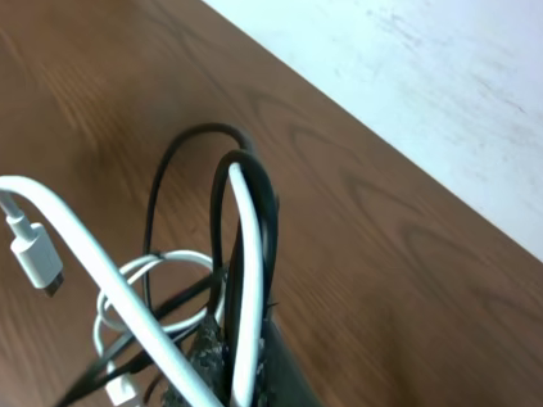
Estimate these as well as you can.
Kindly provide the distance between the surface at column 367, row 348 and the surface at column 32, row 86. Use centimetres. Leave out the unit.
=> 54.0
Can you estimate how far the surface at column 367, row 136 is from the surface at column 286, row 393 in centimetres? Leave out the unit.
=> 58.6
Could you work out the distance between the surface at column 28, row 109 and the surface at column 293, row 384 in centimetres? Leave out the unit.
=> 57.7
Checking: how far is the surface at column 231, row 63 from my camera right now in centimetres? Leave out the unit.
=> 66.5
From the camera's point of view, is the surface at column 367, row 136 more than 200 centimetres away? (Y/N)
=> N.
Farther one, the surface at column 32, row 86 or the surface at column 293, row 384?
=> surface at column 32, row 86
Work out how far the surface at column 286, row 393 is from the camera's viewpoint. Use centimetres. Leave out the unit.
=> 6.5
